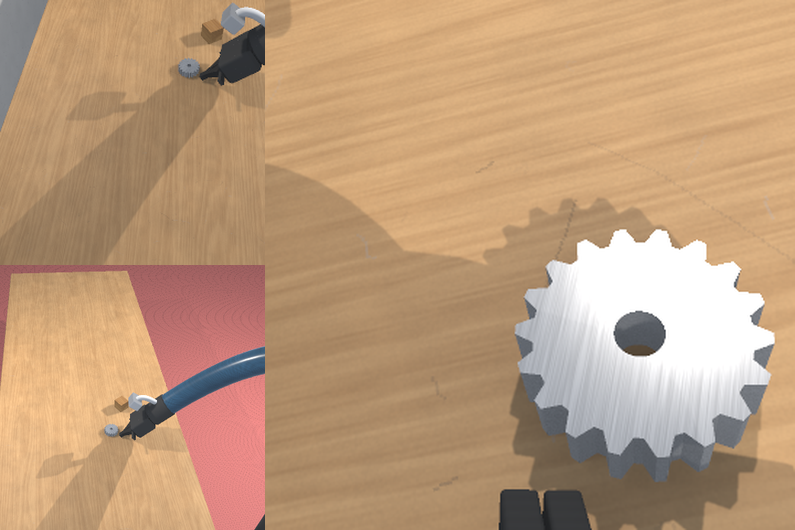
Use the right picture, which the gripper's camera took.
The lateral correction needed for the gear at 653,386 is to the right.
